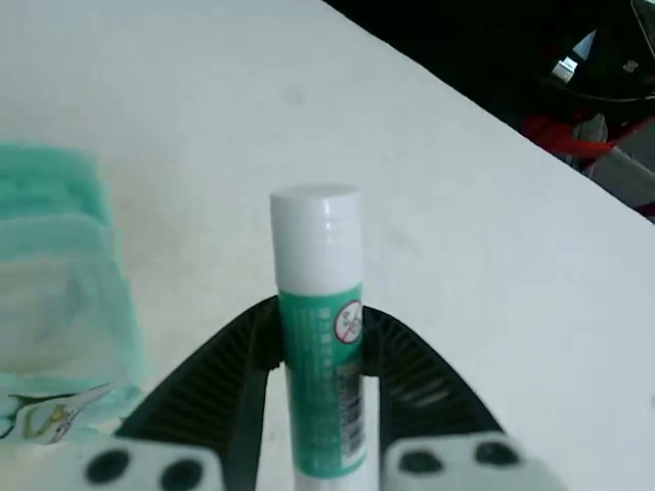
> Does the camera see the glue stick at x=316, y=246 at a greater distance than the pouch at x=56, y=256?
No
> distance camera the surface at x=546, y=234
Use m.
0.408 m
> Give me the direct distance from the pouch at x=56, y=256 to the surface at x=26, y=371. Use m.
0.066 m
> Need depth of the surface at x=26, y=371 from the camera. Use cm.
24.7 cm
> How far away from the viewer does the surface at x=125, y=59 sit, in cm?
33.4 cm
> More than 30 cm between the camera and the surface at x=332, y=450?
No
